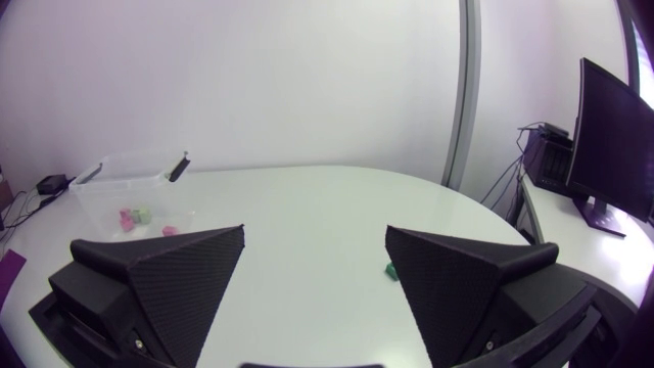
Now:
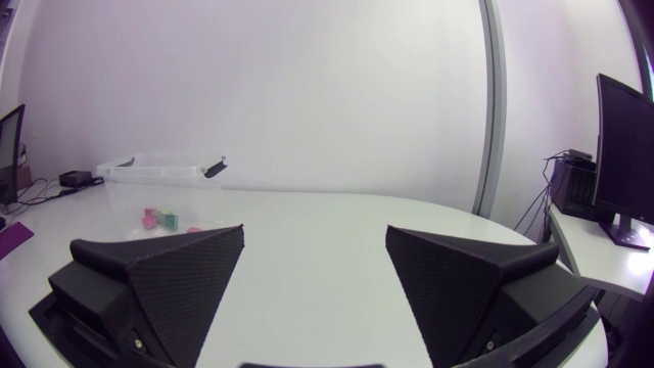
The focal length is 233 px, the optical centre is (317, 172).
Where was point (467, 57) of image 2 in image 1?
[439, 24]
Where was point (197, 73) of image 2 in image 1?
[154, 58]
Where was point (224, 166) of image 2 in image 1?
[187, 161]
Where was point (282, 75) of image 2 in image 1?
[240, 51]
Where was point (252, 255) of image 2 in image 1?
hidden
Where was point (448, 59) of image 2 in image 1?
[418, 26]
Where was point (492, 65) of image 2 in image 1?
[465, 38]
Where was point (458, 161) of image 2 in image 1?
[427, 128]
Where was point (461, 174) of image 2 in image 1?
[430, 141]
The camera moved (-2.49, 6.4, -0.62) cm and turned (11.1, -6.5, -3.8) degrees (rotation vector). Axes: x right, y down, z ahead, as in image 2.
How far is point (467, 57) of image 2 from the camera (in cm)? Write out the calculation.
Match in image 1: (439, 24)
Lens distortion: too large to triangulate
Depth by eye ≈ 70.2 cm
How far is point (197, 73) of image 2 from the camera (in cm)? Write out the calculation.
Match in image 1: (154, 58)
Lens distortion: too large to triangulate
Depth by eye ≈ 70.1 cm
